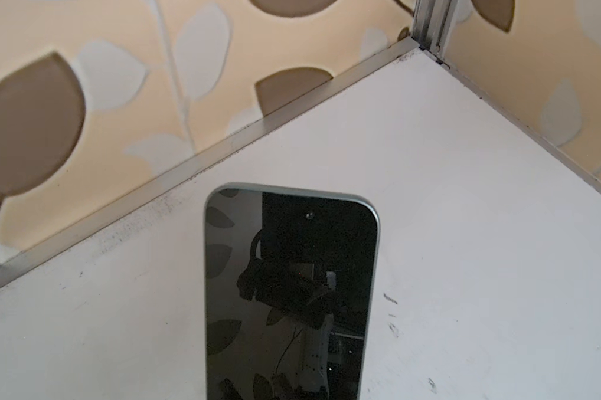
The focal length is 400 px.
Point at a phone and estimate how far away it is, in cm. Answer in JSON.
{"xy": [287, 242], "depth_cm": 15.9}
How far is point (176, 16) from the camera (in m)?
0.302
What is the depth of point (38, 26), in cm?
25.0
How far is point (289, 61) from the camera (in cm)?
40.3
